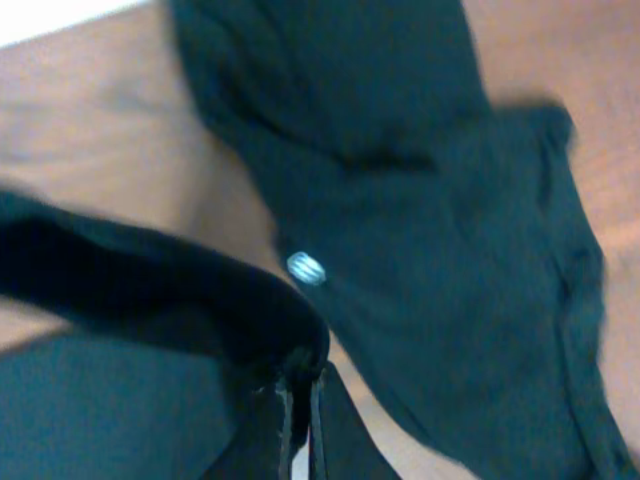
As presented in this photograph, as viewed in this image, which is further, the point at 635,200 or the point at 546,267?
the point at 635,200

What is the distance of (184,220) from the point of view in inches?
12.17

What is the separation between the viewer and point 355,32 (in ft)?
1.043

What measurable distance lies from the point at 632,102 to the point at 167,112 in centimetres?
36.4

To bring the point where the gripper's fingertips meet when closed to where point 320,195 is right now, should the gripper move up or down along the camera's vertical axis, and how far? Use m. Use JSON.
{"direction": "up", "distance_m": 0.065}

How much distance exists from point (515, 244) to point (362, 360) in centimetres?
13.3

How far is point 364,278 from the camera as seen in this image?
0.291 meters

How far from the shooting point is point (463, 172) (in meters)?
0.303

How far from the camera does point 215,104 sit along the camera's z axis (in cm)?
31.3

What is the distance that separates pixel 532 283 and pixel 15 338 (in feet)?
1.169

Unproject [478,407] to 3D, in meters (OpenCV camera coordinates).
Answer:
(0.104, 0.111, 0.290)

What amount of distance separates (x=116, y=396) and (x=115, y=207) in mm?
130

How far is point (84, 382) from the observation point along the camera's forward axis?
0.271 meters

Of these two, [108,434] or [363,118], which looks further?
[363,118]

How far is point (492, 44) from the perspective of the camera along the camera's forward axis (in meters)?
0.347

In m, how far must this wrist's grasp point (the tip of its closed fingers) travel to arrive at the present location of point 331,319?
0.203

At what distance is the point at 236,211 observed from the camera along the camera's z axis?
0.313m

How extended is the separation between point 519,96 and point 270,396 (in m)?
0.342

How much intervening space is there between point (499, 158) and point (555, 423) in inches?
7.21

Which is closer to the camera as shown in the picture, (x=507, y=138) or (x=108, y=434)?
(x=108, y=434)

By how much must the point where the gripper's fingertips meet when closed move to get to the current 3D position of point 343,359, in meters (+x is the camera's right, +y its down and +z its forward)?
(0.020, 0.048, 0.206)

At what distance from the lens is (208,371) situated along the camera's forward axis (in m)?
0.258

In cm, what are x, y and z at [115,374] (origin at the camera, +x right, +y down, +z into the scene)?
(-13.0, 8.5, 27.0)

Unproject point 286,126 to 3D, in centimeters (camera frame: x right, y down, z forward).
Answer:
(-2.5, -8.2, 31.0)

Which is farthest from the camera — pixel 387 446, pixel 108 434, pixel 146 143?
pixel 146 143

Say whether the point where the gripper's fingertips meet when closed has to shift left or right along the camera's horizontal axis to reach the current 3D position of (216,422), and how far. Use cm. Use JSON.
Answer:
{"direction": "left", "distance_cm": 5.9}

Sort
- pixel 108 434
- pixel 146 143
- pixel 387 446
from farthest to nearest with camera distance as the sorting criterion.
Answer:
pixel 146 143 → pixel 387 446 → pixel 108 434
